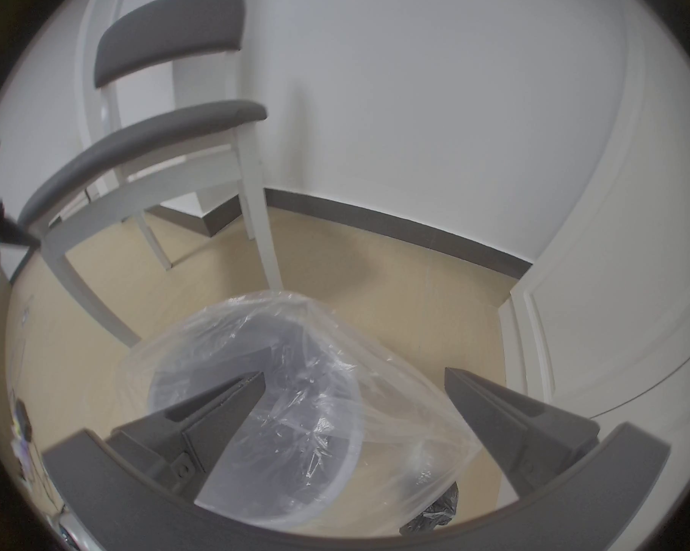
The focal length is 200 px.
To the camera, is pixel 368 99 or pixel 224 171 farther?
pixel 368 99

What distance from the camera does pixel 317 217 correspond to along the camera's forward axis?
796 mm

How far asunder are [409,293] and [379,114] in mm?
539

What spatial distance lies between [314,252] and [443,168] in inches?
19.39

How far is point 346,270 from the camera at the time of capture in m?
0.606

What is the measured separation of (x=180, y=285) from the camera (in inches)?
20.19

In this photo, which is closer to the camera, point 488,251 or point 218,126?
point 218,126

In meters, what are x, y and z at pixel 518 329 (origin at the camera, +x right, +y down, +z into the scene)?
(0.456, 0.144, 0.396)

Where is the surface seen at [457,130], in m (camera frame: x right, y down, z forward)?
(0.309, -0.405, 0.418)

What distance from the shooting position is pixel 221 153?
0.610 ft

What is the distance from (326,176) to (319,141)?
0.420 ft

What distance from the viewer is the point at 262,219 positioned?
27.5 cm

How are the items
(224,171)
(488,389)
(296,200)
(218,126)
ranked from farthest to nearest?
(296,200), (224,171), (218,126), (488,389)

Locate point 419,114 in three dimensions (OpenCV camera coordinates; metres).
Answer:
(0.203, -0.450, 0.429)

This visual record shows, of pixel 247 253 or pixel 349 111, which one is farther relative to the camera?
pixel 247 253

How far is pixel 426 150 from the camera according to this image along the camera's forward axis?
491 mm

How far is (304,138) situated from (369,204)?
33.0 centimetres

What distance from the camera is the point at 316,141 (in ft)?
1.919

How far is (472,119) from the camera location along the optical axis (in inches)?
14.94

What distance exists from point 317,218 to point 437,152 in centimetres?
51.0

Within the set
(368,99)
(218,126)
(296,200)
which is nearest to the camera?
(218,126)

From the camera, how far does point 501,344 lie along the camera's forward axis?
1.479 feet

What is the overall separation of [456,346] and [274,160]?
88.8 cm
